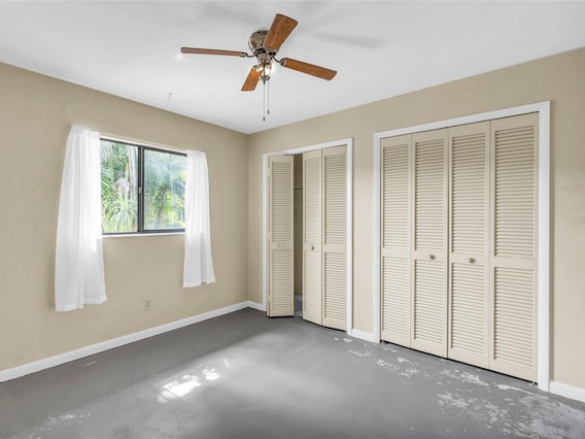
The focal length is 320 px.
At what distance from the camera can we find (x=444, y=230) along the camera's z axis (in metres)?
3.00

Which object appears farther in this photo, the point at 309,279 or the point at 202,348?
the point at 309,279

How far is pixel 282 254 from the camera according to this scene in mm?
4287

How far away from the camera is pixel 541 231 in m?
2.50

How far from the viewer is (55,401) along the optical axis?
222 cm

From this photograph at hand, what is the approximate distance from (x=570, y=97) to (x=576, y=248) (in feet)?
3.67

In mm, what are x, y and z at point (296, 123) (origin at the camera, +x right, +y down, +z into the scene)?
(39, -1239, 4098)

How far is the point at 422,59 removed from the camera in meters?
2.52

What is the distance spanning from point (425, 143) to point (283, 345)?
2452mm

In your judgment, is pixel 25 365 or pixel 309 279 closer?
pixel 25 365

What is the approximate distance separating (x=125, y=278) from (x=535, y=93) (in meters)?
4.02

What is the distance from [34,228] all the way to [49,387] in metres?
1.28

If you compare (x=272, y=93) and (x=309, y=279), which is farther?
(x=309, y=279)

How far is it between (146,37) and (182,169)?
186cm

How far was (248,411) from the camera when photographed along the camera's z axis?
7.07 feet

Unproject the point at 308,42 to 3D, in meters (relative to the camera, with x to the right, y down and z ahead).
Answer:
(0.11, -1.25, 2.27)

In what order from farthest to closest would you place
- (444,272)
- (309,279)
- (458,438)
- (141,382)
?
(309,279), (444,272), (141,382), (458,438)

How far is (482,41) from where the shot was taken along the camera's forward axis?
7.51 ft

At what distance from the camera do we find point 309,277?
13.3 ft

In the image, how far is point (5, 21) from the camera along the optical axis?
6.38 feet

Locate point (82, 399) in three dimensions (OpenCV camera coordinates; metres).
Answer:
(-1.52, 1.30, 2.25)

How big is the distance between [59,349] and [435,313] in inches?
135

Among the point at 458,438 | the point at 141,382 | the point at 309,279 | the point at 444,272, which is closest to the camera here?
the point at 458,438
